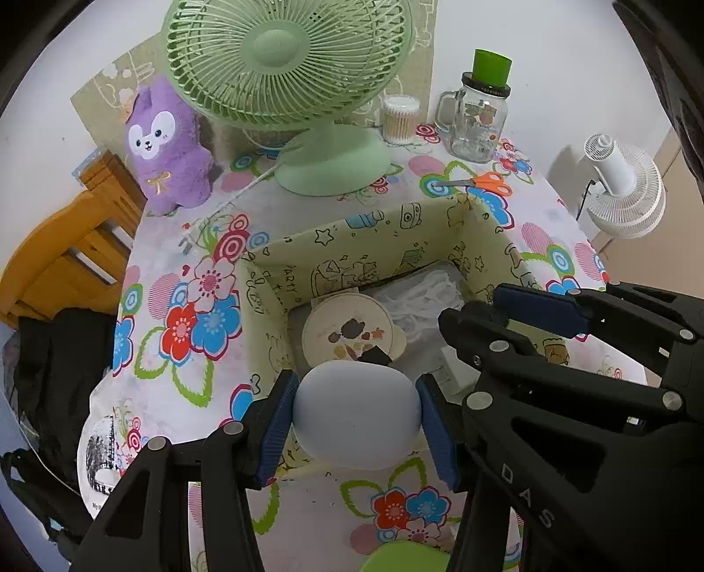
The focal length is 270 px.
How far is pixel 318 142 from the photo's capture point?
0.31 m

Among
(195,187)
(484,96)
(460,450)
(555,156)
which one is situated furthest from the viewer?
(555,156)

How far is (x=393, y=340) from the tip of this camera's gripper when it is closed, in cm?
7.8

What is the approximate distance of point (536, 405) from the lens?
0.06 metres

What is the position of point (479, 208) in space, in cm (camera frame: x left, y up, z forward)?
(-10.0, 7.9, 18.9)

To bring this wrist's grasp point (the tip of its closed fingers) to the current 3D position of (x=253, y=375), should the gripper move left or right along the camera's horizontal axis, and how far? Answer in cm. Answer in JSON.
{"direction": "left", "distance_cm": 5.8}

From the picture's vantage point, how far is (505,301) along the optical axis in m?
0.13

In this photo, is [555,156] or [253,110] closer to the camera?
[253,110]

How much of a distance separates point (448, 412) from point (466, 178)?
0.37 meters

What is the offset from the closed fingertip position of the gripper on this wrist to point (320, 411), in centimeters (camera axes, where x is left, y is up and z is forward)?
(1.3, -0.6, -3.0)

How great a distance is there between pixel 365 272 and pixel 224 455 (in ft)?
0.62

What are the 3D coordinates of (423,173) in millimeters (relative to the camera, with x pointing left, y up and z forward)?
(-98, 191, 345)

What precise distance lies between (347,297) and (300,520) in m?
0.21

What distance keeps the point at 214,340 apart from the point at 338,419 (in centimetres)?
21.2

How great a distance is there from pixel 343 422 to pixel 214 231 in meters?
0.32

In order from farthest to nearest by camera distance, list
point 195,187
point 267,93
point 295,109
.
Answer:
point 195,187 > point 295,109 > point 267,93

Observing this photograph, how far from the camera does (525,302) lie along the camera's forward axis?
4.51 inches

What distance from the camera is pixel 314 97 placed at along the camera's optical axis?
17.9 cm

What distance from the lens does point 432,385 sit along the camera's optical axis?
100 millimetres

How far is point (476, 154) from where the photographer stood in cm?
33.9

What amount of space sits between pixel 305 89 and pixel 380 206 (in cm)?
17.7

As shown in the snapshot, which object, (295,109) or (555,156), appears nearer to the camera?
(295,109)

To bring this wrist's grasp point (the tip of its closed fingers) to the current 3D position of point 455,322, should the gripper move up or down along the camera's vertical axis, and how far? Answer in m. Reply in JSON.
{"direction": "up", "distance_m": 0.028}

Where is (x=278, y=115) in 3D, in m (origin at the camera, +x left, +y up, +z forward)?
(0.069, 0.175, 0.194)

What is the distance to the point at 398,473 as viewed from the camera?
0.20 metres

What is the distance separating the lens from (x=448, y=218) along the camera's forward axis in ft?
0.66
